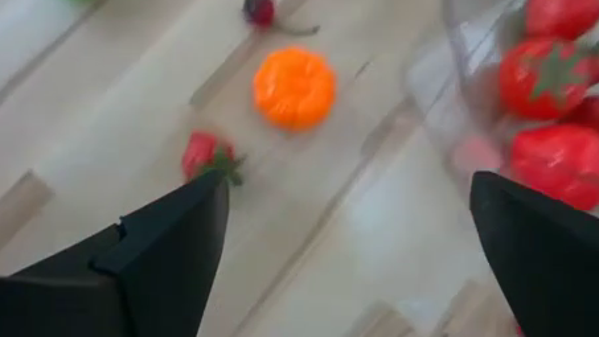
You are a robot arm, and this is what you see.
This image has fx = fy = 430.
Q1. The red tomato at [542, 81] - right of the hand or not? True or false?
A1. True

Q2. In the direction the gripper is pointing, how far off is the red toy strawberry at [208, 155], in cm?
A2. Approximately 13.3 cm.

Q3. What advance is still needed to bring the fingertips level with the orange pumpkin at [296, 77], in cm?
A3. About 15.6 cm.

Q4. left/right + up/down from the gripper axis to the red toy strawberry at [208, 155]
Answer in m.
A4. Go 0.072 m to the left and 0.054 m down.

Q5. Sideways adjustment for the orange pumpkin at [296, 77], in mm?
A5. Approximately 21 mm to the left.

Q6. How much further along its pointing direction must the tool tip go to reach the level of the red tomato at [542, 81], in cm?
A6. 16.1 cm more.

